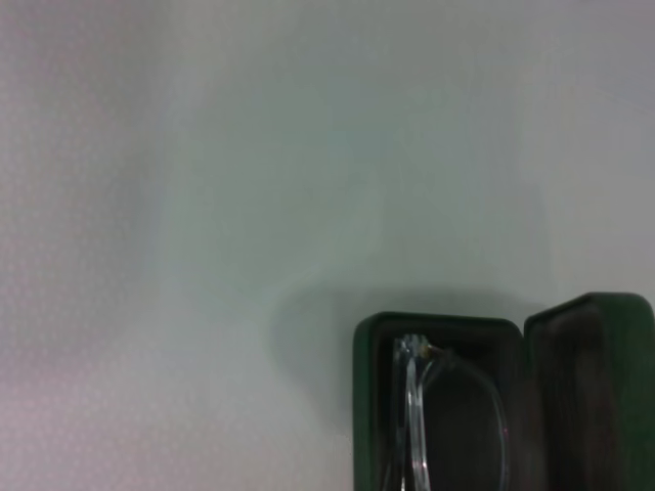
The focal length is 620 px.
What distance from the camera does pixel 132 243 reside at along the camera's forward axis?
8.04 inches

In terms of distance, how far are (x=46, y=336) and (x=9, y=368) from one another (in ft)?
0.043

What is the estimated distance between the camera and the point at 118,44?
220mm

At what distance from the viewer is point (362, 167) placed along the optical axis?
0.244m

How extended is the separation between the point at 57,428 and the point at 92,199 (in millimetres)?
71

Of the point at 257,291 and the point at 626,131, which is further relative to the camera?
the point at 626,131

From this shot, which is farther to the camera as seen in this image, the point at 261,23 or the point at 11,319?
the point at 261,23

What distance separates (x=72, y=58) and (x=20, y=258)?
0.233ft

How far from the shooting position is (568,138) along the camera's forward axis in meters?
0.288

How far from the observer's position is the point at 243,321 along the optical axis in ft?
0.692

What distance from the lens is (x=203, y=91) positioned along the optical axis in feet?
0.745

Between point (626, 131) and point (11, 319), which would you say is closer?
point (11, 319)

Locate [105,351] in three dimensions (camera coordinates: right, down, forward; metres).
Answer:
(-0.071, 0.032, 0.193)

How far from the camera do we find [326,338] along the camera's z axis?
22.0 cm

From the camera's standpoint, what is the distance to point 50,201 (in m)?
0.198

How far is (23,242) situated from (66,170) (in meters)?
0.027

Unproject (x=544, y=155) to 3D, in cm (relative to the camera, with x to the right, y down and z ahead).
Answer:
(9.5, -4.1, 28.0)

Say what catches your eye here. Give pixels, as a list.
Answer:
- clear glasses [415, 393]
- lid [594, 389]
